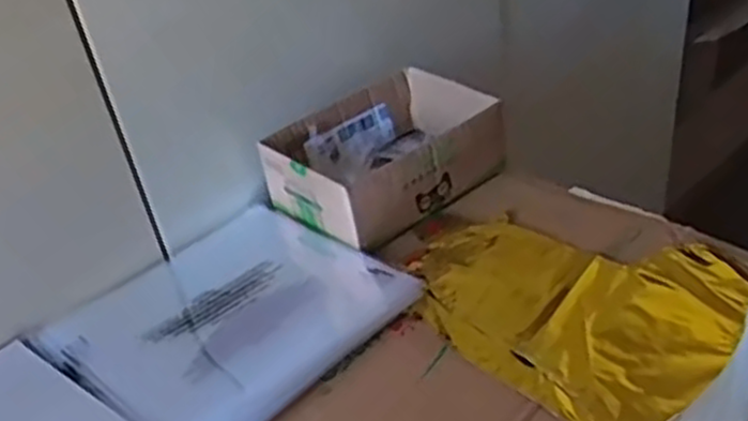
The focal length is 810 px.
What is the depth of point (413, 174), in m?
0.686
